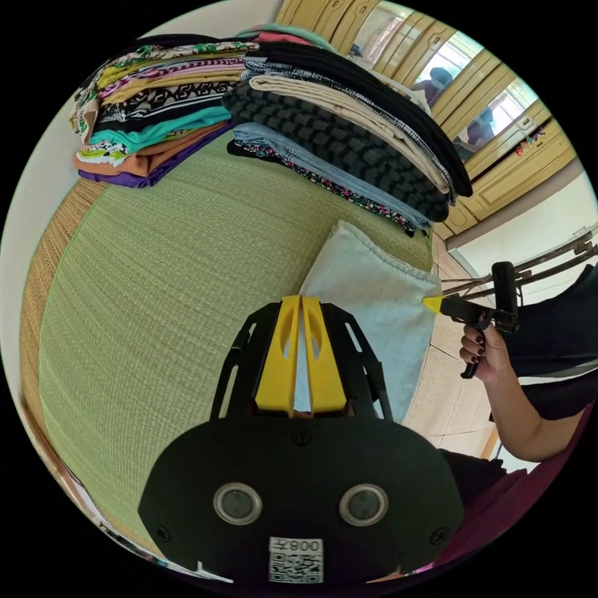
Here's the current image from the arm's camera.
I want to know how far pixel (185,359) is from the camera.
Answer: The depth is 9.8 inches.
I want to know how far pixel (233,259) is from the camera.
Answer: The depth is 11.7 inches.
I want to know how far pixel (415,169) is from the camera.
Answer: The depth is 9.3 inches.
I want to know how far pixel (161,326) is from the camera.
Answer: The depth is 9.7 inches.
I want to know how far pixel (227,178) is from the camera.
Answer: The depth is 12.9 inches.
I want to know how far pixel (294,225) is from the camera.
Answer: The depth is 13.3 inches.
